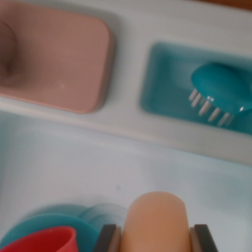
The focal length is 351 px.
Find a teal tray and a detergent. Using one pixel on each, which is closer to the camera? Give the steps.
Teal tray: pixel (166, 88), depth ≈ 23.0 cm
Detergent: pixel (157, 223), depth ≈ 13.6 cm
Comparison: 13.6 < 23.0
Answer: detergent
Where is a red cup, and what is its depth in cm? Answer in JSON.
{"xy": [47, 242], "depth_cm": 24.0}
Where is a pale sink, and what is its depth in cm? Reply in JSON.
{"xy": [211, 188], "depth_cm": 25.4}
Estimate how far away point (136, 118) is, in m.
0.19
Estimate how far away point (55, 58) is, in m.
0.18
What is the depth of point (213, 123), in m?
0.21
